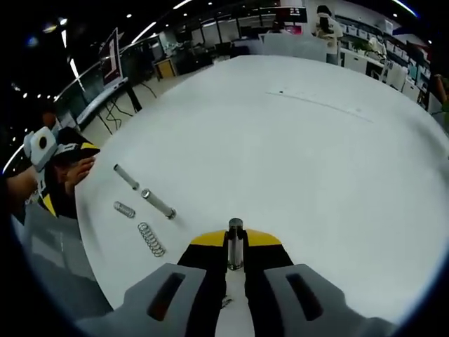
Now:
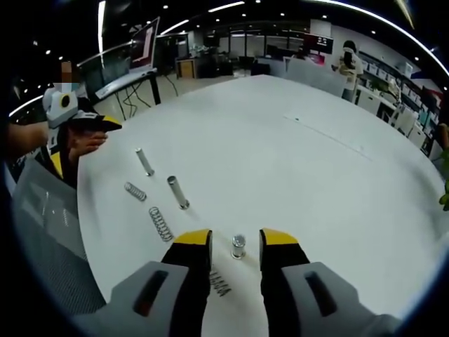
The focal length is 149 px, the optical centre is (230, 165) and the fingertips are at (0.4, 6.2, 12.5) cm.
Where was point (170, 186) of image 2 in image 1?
[146, 199]
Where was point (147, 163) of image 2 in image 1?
[129, 177]
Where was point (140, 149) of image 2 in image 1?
[117, 166]
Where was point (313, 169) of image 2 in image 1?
[309, 143]
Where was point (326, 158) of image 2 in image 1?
[321, 127]
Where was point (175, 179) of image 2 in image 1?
[149, 192]
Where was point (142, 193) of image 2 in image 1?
[130, 210]
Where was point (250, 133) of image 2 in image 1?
[233, 118]
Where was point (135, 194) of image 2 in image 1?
[125, 212]
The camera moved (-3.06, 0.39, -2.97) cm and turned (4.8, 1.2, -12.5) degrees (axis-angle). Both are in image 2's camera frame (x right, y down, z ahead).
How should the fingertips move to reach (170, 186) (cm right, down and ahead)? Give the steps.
Match in image 1: (146, 199)
Lens distortion: too large to triangulate
Depth ~ 16.7 cm
Right of the camera ~ -7.1 cm
Down from the camera ~ 2.5 cm
Offset = (right, down, depth) - fingertips = (-7.1, 2.5, 16.7) - (0.4, 6.2, 12.5) = (-7.5, -3.7, 4.2) cm
Is that point where the fingertips would close? no
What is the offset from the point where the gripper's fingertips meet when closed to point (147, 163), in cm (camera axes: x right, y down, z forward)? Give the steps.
Match in image 1: (129, 177)
Lens distortion: too large to triangulate
Depth ~ 23.4 cm
Right of the camera ~ -14.6 cm
Down from the camera ~ -0.5 cm
Offset = (right, down, depth) - fingertips = (-14.6, -0.5, 23.4) - (0.4, 6.2, 12.5) = (-15.0, -6.7, 10.9) cm
Is that point where the fingertips would close? no
